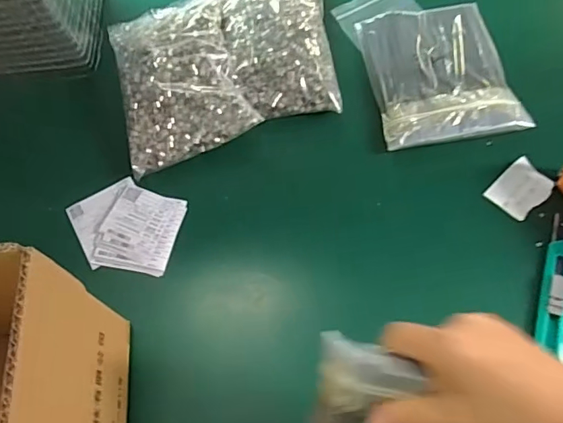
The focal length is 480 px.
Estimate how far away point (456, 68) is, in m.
0.527
